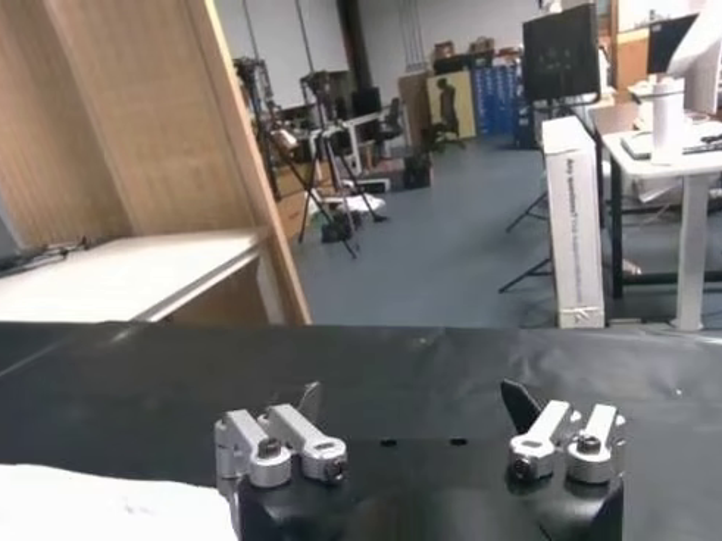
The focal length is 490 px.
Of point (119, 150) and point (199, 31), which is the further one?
point (119, 150)

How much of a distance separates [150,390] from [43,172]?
1.84 m

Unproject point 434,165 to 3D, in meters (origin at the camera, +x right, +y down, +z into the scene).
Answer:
(0.963, -1.364, 6.268)

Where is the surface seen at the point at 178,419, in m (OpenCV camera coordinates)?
(-0.211, 0.174, 0.572)

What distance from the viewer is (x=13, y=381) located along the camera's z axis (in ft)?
2.54

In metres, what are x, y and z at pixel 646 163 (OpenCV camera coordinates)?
(0.717, -0.268, 1.173)

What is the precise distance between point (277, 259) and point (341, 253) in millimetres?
2340

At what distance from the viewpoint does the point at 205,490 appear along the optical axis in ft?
1.40

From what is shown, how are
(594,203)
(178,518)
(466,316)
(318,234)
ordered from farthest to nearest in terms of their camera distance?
(318,234)
(466,316)
(594,203)
(178,518)

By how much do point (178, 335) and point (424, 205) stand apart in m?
3.93

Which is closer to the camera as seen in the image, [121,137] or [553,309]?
[121,137]

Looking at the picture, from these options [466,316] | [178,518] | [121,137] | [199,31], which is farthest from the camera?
[466,316]

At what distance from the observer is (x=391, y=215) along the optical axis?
440.9 cm

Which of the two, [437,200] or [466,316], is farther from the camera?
[437,200]

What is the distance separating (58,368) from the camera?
0.78 m

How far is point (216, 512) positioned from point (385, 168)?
5732 millimetres

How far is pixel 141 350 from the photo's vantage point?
30.50 inches

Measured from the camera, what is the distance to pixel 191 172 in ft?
5.68

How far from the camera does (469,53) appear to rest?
6.58 meters

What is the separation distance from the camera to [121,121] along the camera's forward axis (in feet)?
5.64

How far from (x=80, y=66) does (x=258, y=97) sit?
1.73 metres

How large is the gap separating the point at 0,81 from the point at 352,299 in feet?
6.12

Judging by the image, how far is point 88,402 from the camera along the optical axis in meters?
0.66
